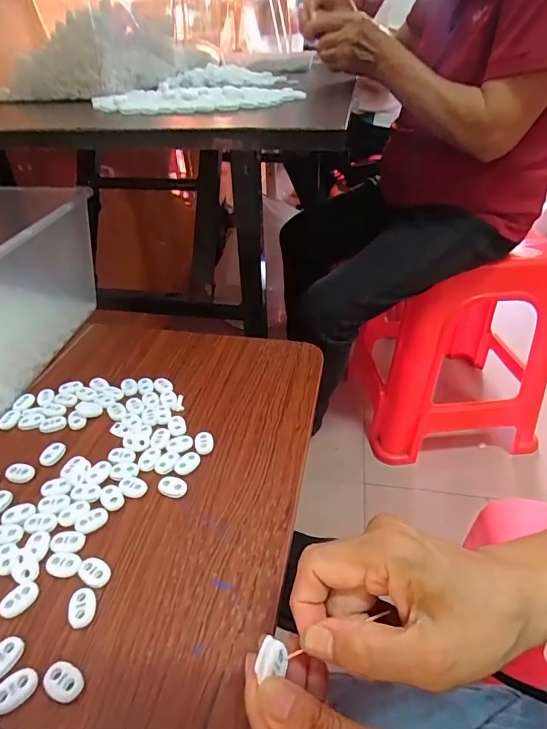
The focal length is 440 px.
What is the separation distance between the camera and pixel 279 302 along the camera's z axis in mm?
1421

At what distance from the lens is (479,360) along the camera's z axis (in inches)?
50.11

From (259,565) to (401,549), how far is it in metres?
0.12

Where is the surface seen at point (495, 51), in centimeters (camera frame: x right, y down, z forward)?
(29.8, -42.0, 58.8)

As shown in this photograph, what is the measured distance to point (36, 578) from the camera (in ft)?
0.93

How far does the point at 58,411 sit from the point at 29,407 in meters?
0.03

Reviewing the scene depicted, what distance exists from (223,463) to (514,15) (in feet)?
2.12

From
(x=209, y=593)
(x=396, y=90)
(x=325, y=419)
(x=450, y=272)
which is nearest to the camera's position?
(x=209, y=593)

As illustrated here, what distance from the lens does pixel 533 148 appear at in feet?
2.22

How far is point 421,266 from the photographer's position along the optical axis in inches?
28.00

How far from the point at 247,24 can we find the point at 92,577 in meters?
2.49

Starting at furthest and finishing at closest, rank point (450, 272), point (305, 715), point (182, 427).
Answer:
point (450, 272)
point (182, 427)
point (305, 715)

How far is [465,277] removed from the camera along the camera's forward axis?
80.5 centimetres

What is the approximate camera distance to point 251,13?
82.41 inches

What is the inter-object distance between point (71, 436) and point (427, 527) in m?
0.76

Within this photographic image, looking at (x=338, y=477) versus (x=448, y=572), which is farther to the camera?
(x=338, y=477)

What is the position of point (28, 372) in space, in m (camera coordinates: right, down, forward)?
(-0.249, 0.009, 0.444)

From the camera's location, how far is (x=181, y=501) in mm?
332

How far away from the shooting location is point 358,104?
1.65 metres

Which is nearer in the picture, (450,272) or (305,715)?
(305,715)

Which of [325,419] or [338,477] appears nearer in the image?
[338,477]

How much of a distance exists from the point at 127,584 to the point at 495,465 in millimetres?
1010

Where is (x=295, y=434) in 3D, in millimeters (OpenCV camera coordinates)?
(19, 62, 386)
